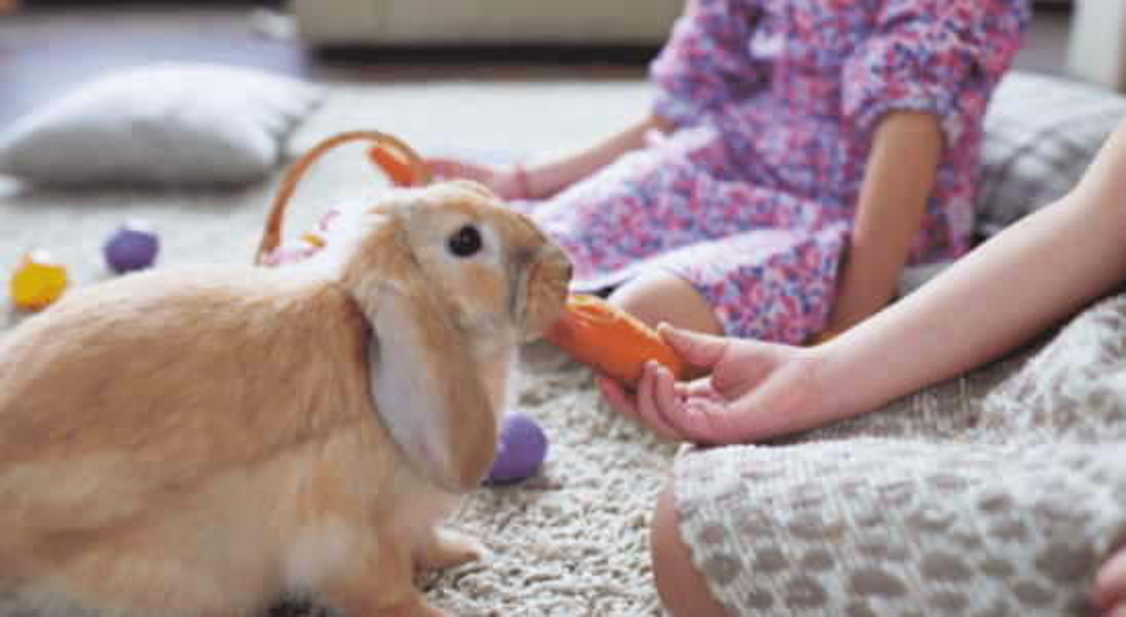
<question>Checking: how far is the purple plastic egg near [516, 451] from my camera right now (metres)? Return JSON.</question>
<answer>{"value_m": 0.721}</answer>
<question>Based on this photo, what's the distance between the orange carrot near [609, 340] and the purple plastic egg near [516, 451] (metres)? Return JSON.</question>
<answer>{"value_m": 0.109}</answer>
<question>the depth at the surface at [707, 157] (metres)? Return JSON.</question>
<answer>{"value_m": 0.968}</answer>
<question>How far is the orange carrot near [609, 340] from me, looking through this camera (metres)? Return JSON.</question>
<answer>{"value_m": 0.663}</answer>
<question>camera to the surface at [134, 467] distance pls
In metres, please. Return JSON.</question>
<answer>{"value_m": 0.528}</answer>
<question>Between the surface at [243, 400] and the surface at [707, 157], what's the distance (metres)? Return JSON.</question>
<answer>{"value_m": 0.540}</answer>
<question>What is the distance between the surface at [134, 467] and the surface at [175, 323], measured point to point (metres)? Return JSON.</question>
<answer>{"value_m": 0.072}</answer>
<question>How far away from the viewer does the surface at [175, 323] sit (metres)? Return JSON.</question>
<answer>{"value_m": 0.549}</answer>
